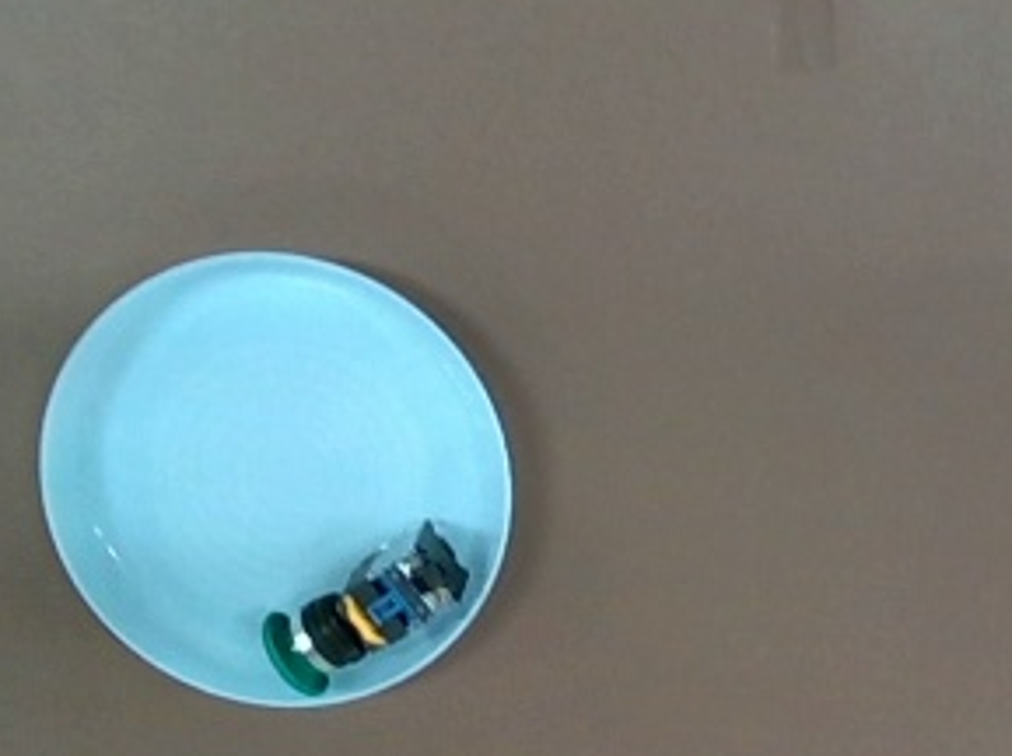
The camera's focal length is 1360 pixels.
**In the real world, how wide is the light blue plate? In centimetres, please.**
18.5 cm

